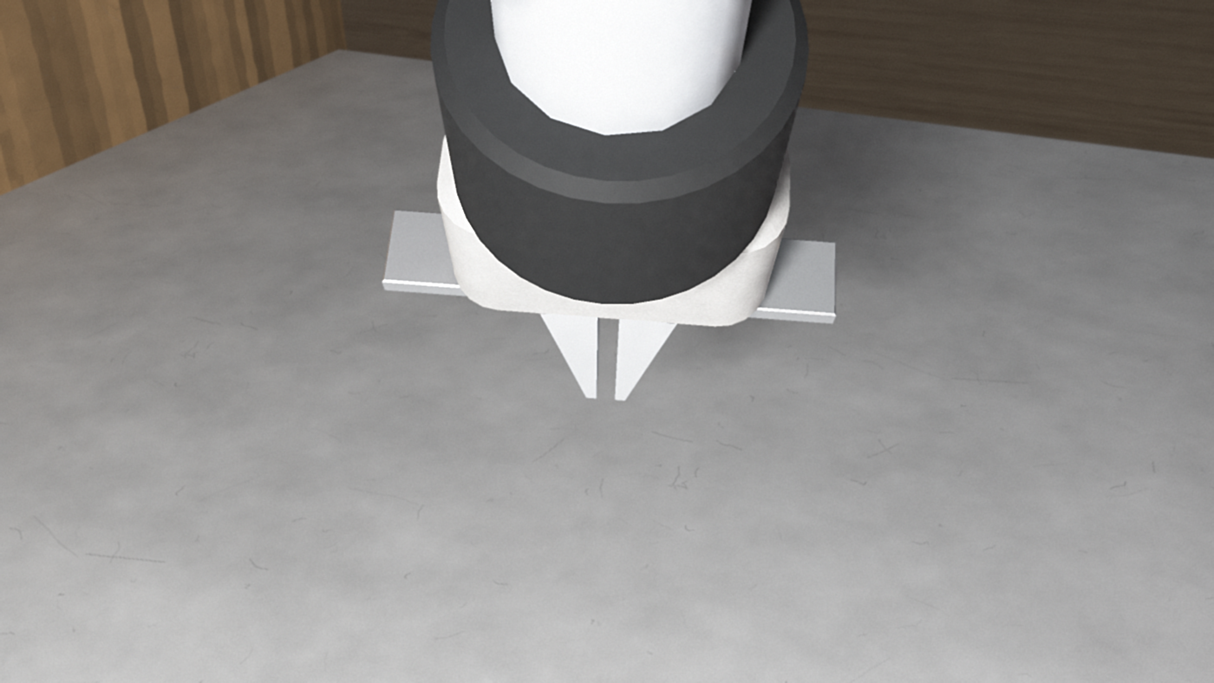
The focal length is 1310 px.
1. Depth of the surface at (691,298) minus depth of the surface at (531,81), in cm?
Roughly 8.1 centimetres farther from the camera.
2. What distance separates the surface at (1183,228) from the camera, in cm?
About 84.8 centimetres from the camera.
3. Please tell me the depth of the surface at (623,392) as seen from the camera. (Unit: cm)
The surface at (623,392) sits about 42.4 centimetres away.
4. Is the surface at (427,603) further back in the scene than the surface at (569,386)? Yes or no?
No
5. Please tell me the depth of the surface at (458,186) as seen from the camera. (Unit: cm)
Close to 28.4 centimetres.
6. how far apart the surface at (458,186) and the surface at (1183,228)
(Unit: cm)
Estimated: 69.7 centimetres.
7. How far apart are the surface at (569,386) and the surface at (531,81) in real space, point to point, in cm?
Around 46.6 centimetres.
